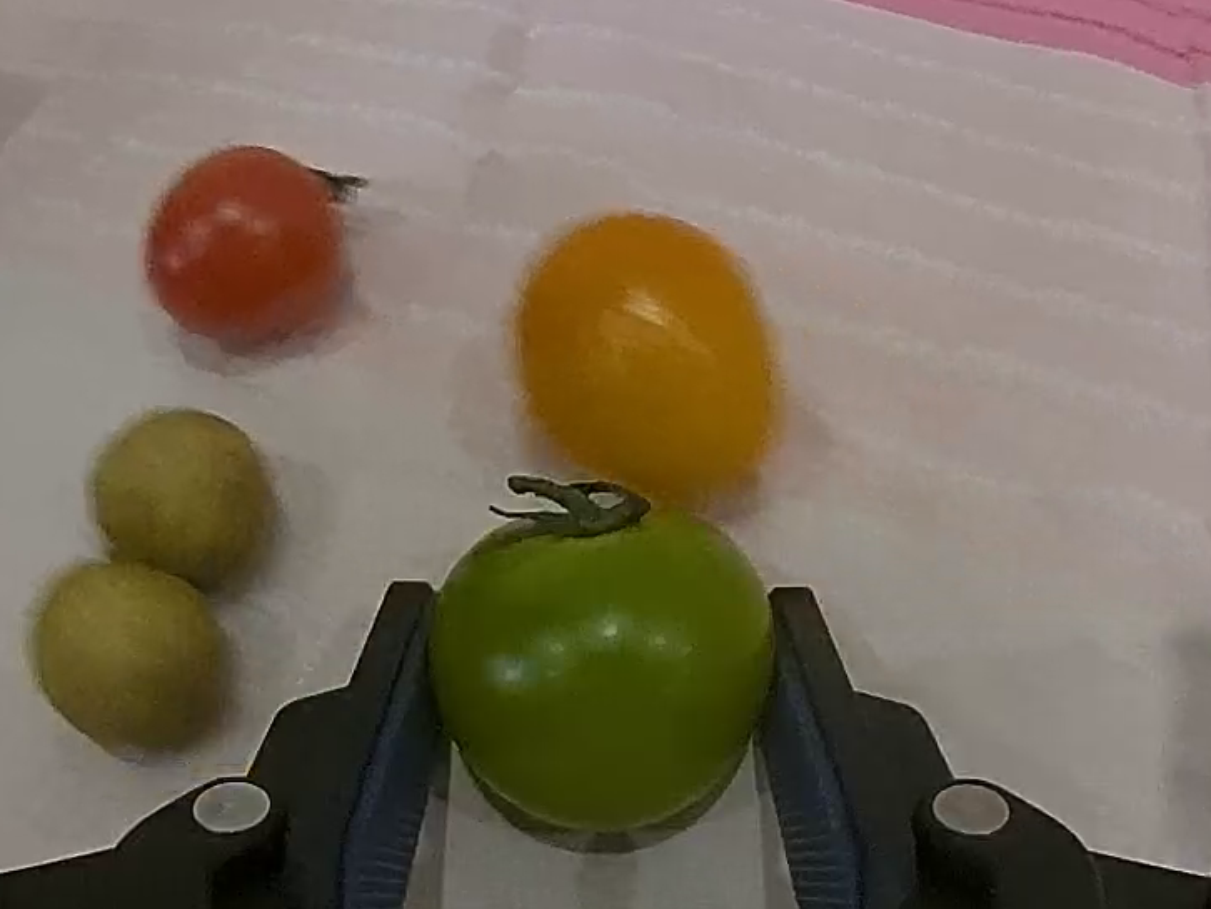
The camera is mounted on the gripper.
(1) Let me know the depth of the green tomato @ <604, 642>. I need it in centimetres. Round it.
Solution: It's about 10cm away.
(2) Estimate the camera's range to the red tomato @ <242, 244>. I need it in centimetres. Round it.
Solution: Maybe 14cm.
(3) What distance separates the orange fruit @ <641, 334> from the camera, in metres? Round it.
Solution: That's 0.12m.
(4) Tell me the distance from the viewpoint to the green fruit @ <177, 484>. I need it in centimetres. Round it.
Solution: Around 12cm.
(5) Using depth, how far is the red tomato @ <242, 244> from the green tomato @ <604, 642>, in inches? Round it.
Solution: Close to 3in.
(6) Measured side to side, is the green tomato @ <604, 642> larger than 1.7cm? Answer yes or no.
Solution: yes
